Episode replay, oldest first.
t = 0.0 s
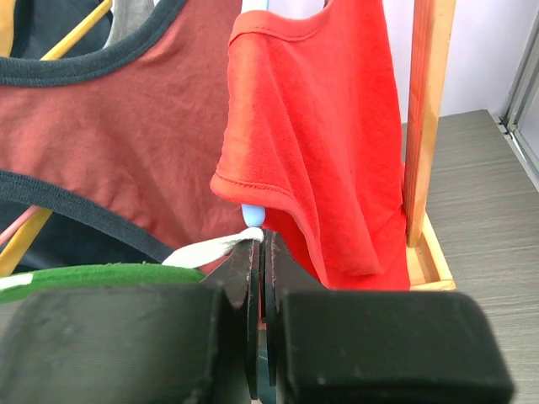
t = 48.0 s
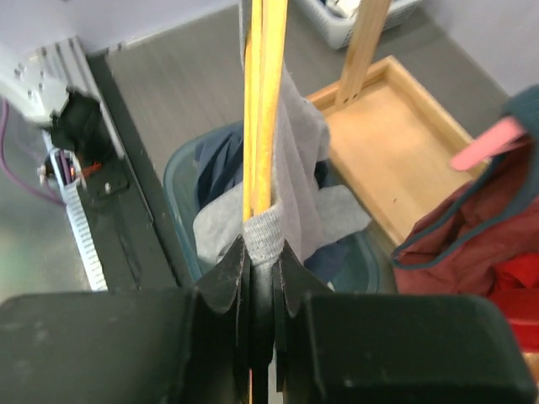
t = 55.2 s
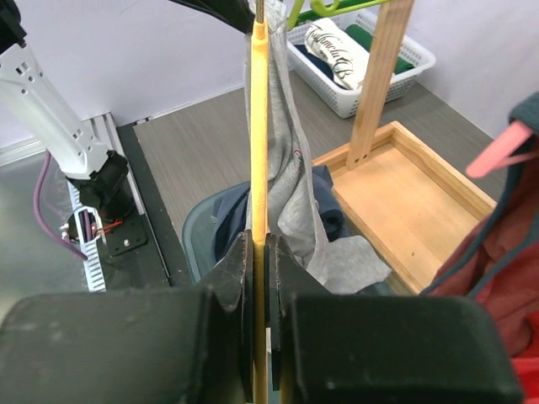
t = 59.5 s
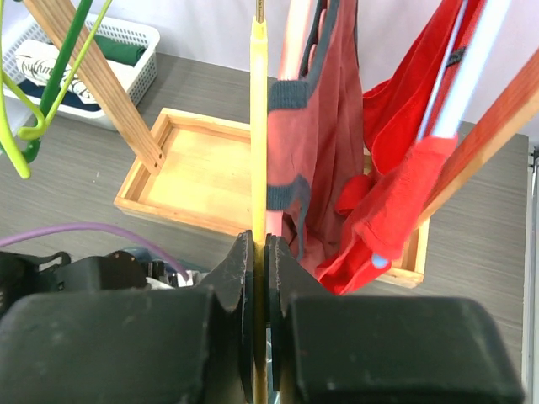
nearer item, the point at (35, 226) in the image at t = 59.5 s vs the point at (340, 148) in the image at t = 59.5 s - The point at (340, 148) in the image at t = 59.5 s.
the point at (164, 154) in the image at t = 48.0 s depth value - 629 mm.
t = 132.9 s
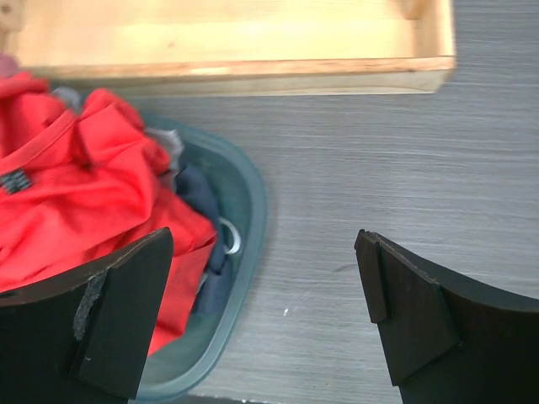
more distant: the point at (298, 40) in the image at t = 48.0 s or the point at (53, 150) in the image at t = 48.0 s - The point at (298, 40) in the image at t = 48.0 s.
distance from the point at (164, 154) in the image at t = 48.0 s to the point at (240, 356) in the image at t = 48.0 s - 597 mm.
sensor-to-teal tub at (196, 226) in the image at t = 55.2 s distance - 547 mm.
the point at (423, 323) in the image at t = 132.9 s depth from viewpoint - 91 mm.
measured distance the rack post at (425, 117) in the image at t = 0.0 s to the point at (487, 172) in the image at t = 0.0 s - 343 mm.
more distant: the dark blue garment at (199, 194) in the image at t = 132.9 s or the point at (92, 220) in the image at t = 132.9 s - The dark blue garment at (199, 194) in the image at t = 132.9 s.
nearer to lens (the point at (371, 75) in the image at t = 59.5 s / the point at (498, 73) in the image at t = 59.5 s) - The point at (498, 73) in the image at t = 59.5 s.
